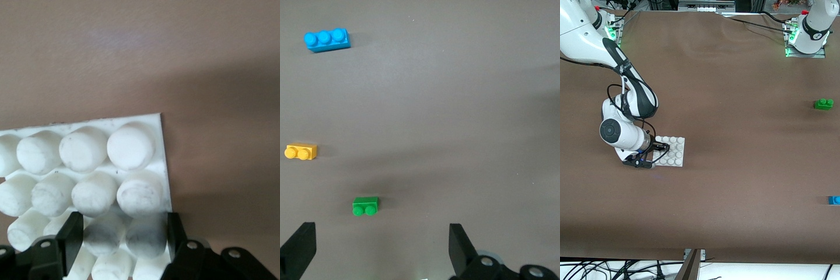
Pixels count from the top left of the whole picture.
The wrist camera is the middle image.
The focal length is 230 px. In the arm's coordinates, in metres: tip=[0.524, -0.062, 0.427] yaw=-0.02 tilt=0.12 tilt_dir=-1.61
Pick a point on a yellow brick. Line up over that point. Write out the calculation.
Yellow brick: pixel (301, 151)
Spot straight below the gripper: (394, 131)
Error right in the image ≈ -0.224 m
Error up in the image ≈ -0.034 m
Image right, in the arm's axes = (cos(yaw), sin(yaw)) = (cos(-0.02), sin(-0.02)) = (1.000, -0.020)
Image up, in the arm's axes = (-sin(yaw), cos(yaw)) = (0.020, 1.000)
Move = error right * image right + error up * image up = -0.224 * (1.000, -0.020) + (-0.034) * (0.020, 1.000) = (-0.225, -0.030) m
Target = tip + move = (0.524, -0.062) + (-0.225, -0.030) = (0.299, -0.092) m
Distance to move = sqrt((-0.225)^2 + (-0.030)^2) = 0.227 m
Already lined up (within 0.02 m)? 0.227 >= 0.02, so no
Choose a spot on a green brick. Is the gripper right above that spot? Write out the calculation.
Green brick: pixel (366, 206)
Spot straight below the gripper: (394, 131)
Error right in the image ≈ -0.077 m
Error up in the image ≈ -0.187 m
Image right, in the arm's axes = (cos(yaw), sin(yaw)) = (cos(-0.02), sin(-0.02)) = (1.000, -0.020)
Image up, in the arm's axes = (-sin(yaw), cos(yaw)) = (0.020, 1.000)
Move = error right * image right + error up * image up = -0.077 * (1.000, -0.020) + (-0.187) * (0.020, 1.000) = (-0.081, -0.185) m
Target = tip + move = (0.524, -0.062) + (-0.081, -0.185) = (0.443, -0.247) m
Distance to move = sqrt((-0.081)^2 + (-0.185)^2) = 0.202 m
Lined up (within 0.02 m)? 0.202 >= 0.02, so no
